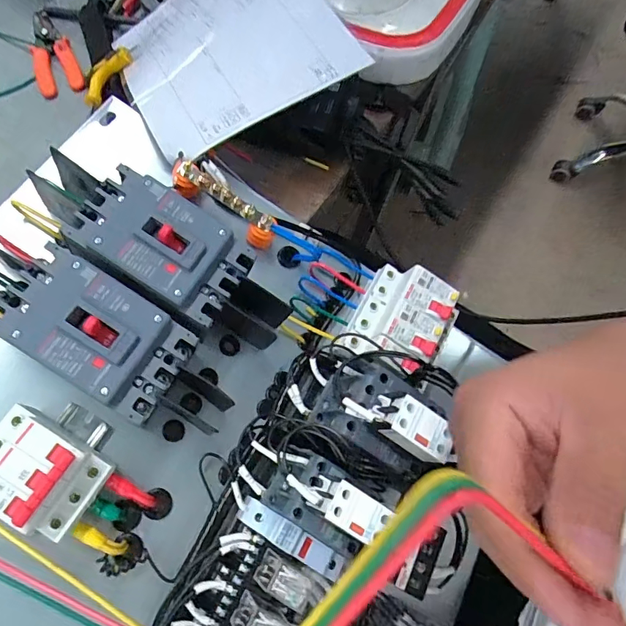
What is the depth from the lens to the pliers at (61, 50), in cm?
55.1
